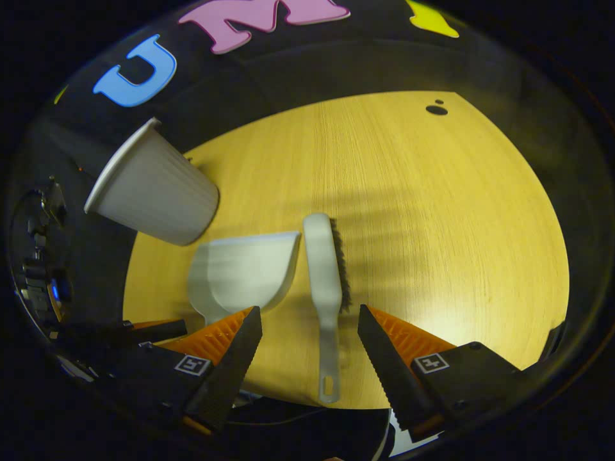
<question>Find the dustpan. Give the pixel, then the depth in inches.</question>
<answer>(x=243, y=271), 11.7 inches</answer>
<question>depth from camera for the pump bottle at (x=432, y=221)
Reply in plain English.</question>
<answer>This photo doesn't show any pump bottle.</answer>
